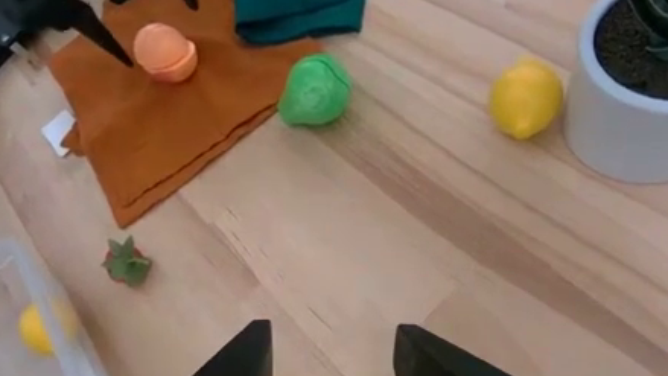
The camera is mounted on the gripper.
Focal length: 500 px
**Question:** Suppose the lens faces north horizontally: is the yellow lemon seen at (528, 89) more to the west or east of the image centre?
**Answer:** East.

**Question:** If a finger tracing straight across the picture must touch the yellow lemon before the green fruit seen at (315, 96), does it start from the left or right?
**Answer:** Right.

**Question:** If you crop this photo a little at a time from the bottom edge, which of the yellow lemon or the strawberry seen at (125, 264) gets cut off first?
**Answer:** The strawberry.

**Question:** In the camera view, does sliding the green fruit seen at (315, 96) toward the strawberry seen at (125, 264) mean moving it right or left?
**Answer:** Left.

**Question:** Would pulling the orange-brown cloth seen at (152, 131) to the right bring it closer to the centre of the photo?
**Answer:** Yes.

